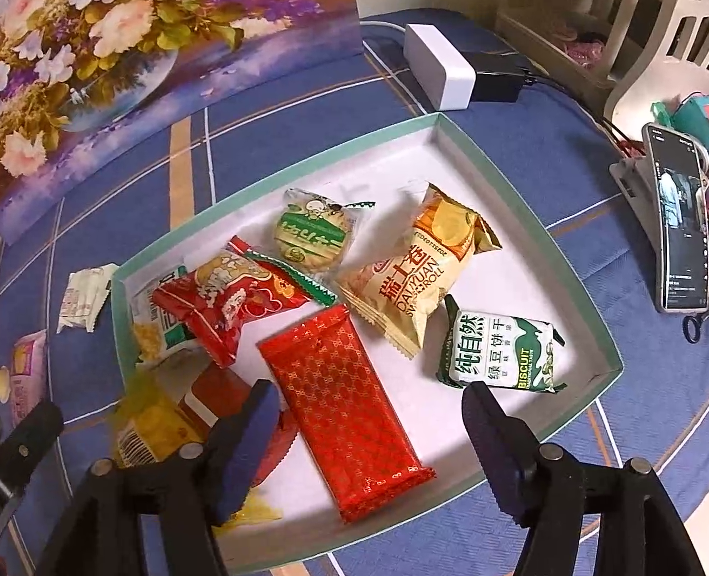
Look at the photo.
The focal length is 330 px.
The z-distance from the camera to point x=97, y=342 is 0.225 meters.
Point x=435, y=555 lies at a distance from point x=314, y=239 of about 0.215 meters.
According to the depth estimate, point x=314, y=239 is 0.205 meters from the camera.
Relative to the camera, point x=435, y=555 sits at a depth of 0.151 meters.
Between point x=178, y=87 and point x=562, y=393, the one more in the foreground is point x=562, y=393.
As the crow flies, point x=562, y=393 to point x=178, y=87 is 0.448 meters.
